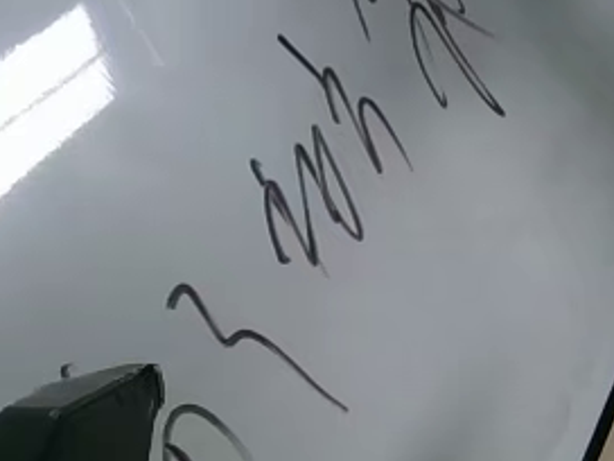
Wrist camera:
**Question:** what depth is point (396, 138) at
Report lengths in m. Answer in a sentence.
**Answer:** The z-distance from the camera to point (396, 138) is 0.197 metres.

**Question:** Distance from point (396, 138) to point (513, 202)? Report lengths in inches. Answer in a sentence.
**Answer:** As the crow flies, point (513, 202) to point (396, 138) is 1.4 inches.

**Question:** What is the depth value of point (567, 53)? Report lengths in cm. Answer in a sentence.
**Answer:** The distance between the lens and point (567, 53) is 24.4 centimetres.

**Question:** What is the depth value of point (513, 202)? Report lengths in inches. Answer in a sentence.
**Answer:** Point (513, 202) lies at roughly 8.3 inches from the camera.

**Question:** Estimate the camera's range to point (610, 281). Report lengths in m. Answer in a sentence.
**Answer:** Looking through the camera, point (610, 281) is about 0.221 metres away.

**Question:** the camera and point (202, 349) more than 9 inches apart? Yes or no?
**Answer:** no

